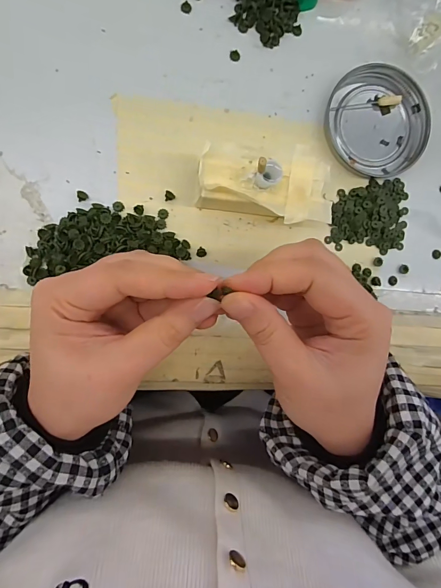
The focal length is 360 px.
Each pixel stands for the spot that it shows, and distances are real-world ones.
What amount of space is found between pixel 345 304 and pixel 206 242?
116 millimetres

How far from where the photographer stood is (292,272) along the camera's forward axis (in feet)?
0.552

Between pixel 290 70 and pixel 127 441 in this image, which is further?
pixel 290 70

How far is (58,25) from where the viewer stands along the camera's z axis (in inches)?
9.33

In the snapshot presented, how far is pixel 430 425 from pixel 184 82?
272 millimetres

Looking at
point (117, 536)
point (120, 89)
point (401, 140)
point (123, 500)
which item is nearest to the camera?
point (117, 536)

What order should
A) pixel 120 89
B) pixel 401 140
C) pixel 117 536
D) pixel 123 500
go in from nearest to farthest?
pixel 117 536 → pixel 123 500 → pixel 120 89 → pixel 401 140

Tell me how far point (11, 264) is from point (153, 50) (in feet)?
0.573

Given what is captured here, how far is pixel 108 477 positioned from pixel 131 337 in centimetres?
9.1

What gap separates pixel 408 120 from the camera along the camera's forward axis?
272mm

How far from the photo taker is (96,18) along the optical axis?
0.787ft

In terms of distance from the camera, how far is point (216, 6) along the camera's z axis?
0.249 meters

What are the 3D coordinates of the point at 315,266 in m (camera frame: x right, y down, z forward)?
(0.045, -0.013, 0.170)

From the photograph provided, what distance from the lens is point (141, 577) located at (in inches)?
7.09

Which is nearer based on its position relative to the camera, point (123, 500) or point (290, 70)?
point (123, 500)

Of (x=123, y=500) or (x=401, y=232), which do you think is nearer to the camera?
(x=123, y=500)

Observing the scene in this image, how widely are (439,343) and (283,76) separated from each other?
234 millimetres

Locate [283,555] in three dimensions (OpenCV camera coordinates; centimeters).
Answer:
(3.6, 15.0, 20.5)

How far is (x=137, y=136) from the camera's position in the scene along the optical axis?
0.245m

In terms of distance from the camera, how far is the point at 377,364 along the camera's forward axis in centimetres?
18.7

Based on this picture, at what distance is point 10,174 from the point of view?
235 millimetres

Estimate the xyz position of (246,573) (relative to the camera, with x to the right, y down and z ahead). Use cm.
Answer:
(1.4, 14.8, 18.9)

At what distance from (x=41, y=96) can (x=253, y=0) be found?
0.519 feet
